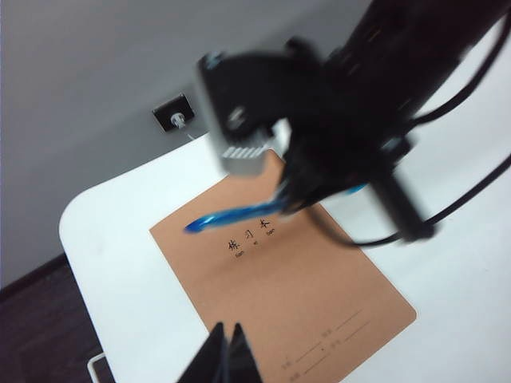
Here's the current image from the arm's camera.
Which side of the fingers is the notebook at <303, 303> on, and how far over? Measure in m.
Right 0.050 m

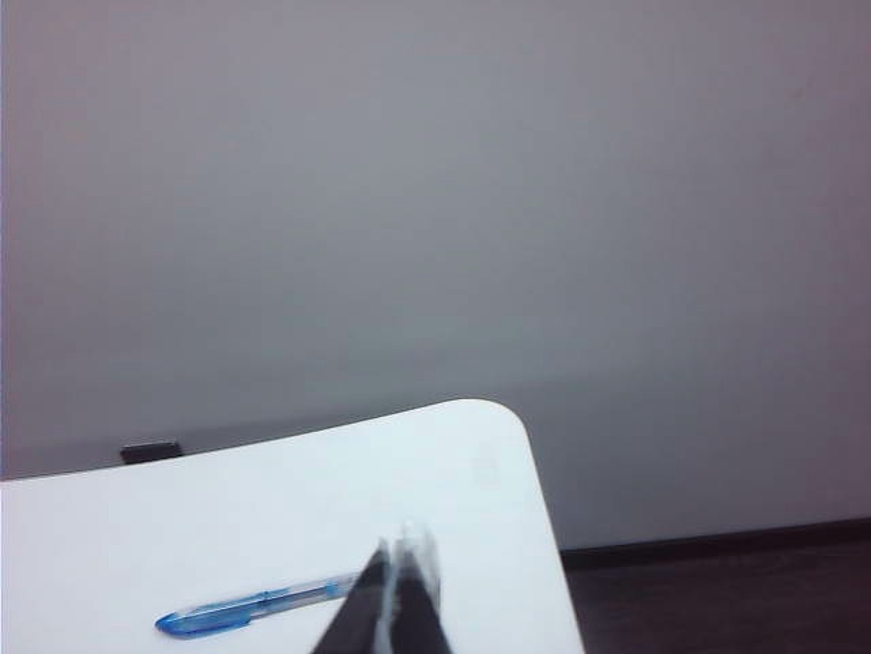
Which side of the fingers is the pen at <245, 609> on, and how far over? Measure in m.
Left 0.115 m

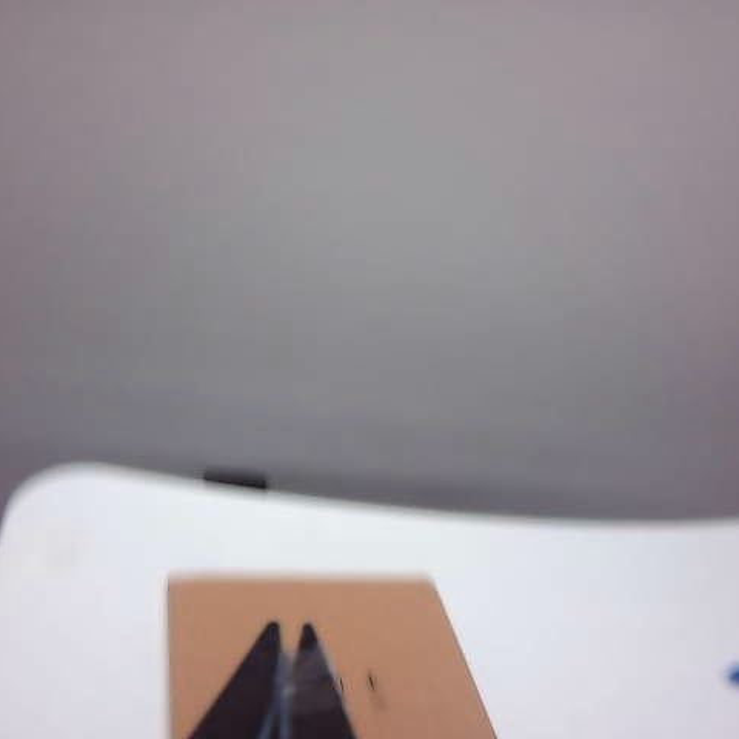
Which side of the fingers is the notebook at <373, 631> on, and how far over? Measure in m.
Right 0.018 m

